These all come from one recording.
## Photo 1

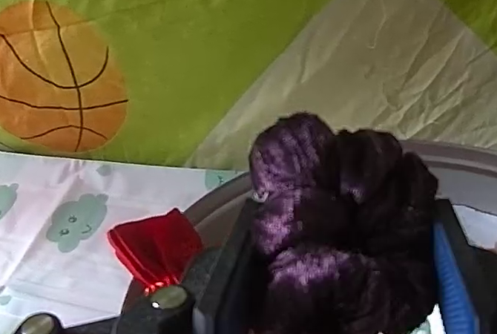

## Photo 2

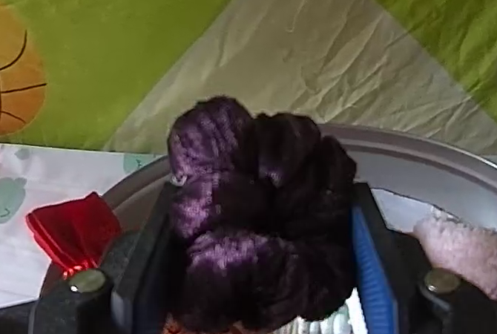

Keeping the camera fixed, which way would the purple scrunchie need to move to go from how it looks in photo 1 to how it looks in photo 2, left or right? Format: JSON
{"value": "left"}
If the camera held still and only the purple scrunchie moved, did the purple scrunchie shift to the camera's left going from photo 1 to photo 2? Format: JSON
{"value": "yes"}
